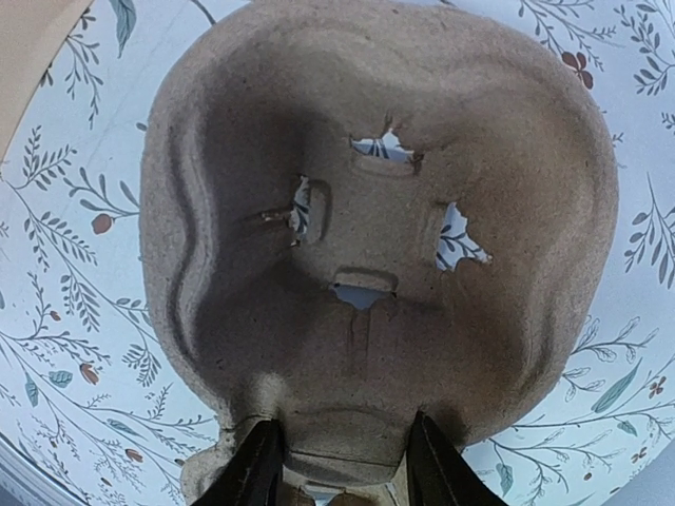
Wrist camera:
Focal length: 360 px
Find the distance between the carrier at <369, 211> and the surface at <424, 428>.
Answer: 0.062 m.
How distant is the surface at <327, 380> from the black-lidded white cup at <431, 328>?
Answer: Not found.
